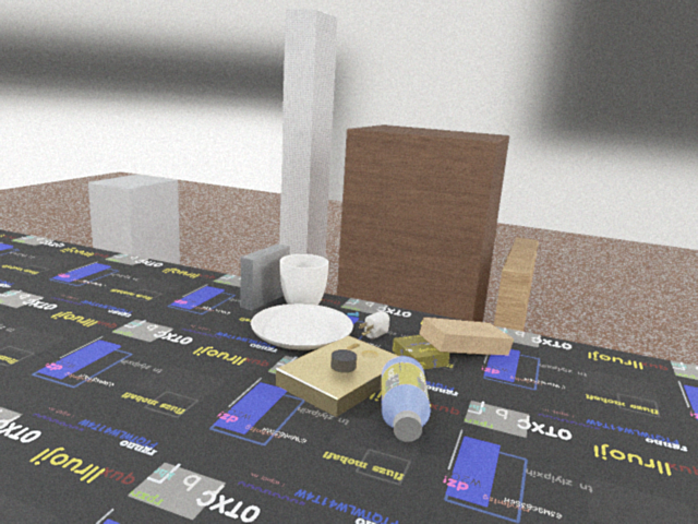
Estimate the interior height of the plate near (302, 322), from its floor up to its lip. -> Roughly 14 millimetres.
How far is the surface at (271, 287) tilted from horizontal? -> Roughly 90°.
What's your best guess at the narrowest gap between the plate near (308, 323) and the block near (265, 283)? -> Roughly 46 millimetres.
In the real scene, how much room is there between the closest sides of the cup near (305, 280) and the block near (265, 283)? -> Roughly 12 millimetres.
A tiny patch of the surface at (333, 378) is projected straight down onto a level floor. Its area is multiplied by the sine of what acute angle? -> Roughly 90°.
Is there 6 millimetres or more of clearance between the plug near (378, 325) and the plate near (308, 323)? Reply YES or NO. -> YES.
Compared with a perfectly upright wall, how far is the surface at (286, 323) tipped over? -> Roughly 90°.
